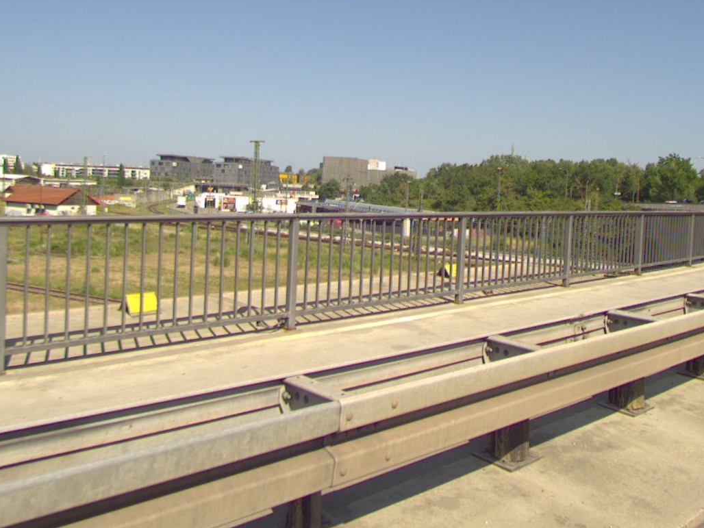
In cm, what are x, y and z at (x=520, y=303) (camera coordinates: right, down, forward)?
(193, 42, 783)

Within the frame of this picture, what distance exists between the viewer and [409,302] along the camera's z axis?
7.51 metres

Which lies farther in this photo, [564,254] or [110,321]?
[110,321]

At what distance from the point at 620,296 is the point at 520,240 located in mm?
1550

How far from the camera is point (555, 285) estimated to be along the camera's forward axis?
9233mm

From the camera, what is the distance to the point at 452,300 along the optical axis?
25.4 feet

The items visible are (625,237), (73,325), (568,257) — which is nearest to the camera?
(568,257)

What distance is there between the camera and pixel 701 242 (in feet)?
41.9

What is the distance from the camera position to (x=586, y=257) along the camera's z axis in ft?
31.2

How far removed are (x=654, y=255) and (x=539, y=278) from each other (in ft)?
8.61

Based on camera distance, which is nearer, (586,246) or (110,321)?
(586,246)

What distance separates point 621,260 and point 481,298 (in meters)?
3.49

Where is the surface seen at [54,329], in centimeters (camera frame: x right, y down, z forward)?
(-1794, 377, 4147)

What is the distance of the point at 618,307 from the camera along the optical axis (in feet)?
25.7

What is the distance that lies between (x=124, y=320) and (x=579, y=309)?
41.2 metres

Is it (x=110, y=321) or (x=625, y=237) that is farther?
(x=110, y=321)

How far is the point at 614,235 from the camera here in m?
10.0

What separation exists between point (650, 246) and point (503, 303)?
4.62 m

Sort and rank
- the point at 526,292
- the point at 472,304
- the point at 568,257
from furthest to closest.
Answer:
the point at 568,257 → the point at 526,292 → the point at 472,304

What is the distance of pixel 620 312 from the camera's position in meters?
7.63

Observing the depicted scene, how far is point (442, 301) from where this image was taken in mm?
7626

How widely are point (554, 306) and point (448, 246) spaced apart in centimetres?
140

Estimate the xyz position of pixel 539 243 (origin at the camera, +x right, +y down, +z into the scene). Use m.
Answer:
(2.36, -0.26, 8.57)
